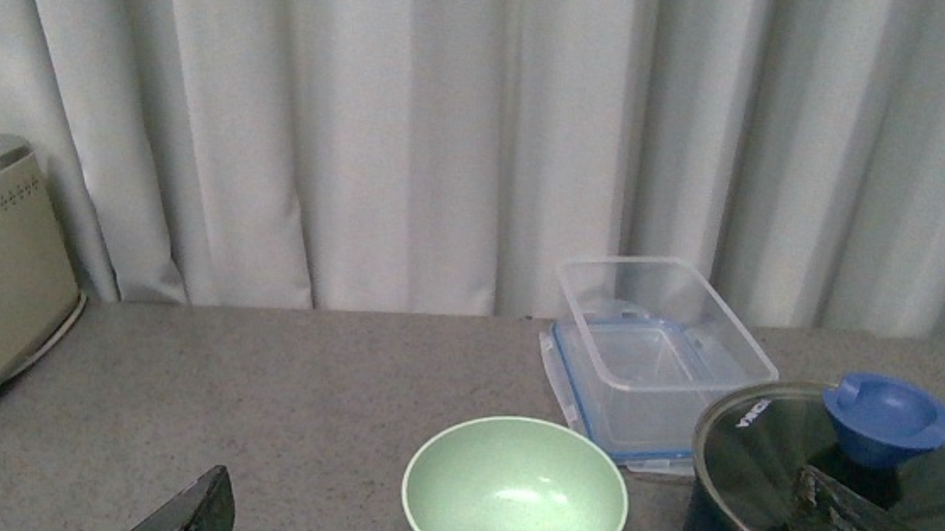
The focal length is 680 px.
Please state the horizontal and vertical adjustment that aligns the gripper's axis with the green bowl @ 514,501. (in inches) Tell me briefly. Move 1.6 inches right and 10.3 inches down.
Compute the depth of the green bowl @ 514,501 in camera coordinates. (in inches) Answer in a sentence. The image puts the green bowl @ 514,501 at a depth of 18.1 inches.
